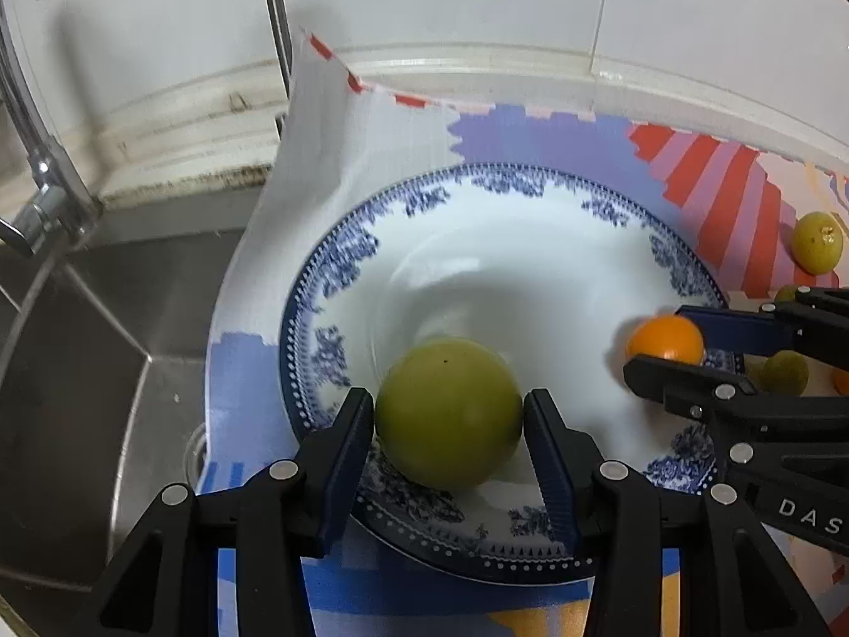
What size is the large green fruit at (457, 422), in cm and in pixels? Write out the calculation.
Physical size ≈ 4.3 cm
Edge pixels: (397, 362), (500, 465)
Apparent size = √((500 - 397)² + (465 - 362)²) = 146 px
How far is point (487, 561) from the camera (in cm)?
10.5
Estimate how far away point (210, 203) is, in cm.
26.0
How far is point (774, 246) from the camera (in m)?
0.22
